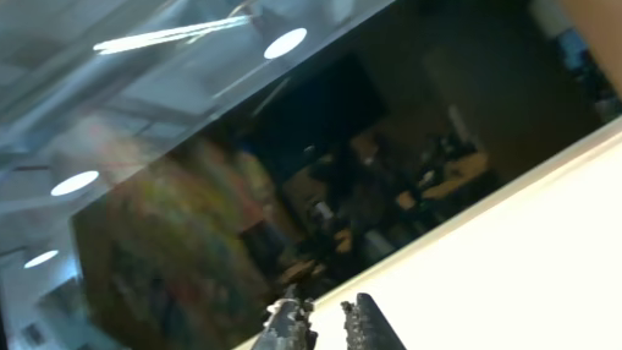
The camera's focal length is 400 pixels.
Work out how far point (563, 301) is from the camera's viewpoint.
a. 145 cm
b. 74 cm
b
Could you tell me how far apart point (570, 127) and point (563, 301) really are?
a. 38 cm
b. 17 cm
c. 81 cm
a
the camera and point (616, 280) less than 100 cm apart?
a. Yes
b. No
a
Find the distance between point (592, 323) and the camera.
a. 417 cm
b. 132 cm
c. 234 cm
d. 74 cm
d
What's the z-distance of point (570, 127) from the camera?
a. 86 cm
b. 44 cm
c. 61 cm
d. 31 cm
a
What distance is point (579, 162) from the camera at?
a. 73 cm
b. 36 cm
a
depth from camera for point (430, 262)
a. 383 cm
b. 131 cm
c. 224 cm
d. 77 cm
d
